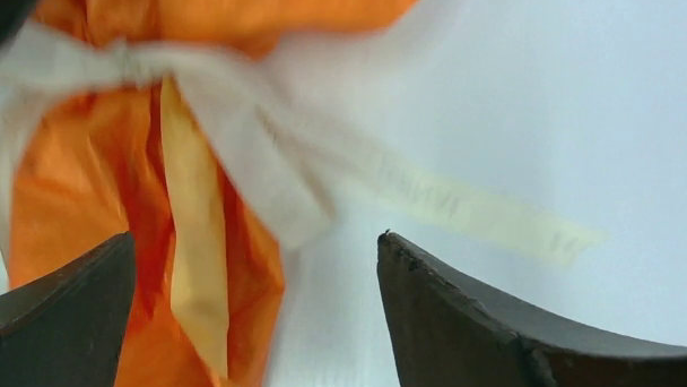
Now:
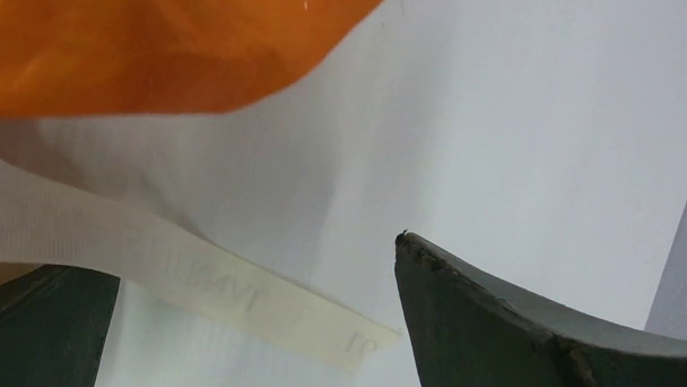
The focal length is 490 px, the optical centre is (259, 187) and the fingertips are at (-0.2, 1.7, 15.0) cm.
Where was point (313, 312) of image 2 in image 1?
[511, 213]
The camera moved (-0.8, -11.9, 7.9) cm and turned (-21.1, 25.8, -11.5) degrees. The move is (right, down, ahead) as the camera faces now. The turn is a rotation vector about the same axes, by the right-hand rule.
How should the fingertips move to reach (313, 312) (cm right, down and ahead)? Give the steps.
In image 1: (511, 213)
Lens distortion: small
Without the rotation = (511, 213) rotated by (21.1, -25.8, 11.5) degrees = (283, 59)
Disparity in y = 59 - 312 = -253 px
Pixels from centre = 59 - 187 = -128 px
Depth = (focal length × move down - pixels from centre × move ahead) / disparity = (490 × (-11.9) - (-128) × 7.9) / (-253) = (-5831 - (-1011.2)) / (-253) = -4819.8 / (-253) = 19.1 cm
Right of the camera = (x - centre x) × depth / focal length = (313 - 259) × 19.1 / 490 = 2.1 cm
Down from the camera = (y - centre y) × depth / focal length = (312 - 187) × 19.1 / 490 = 4.9 cm
From the fingertips = (right, down, depth) - fingertips = (2.1, 4.9, 19.1) - (-0.2, 1.7, 15.0) = (2.3, 3.2, 4.1) cm
Would the fingertips close on that exact spot? no
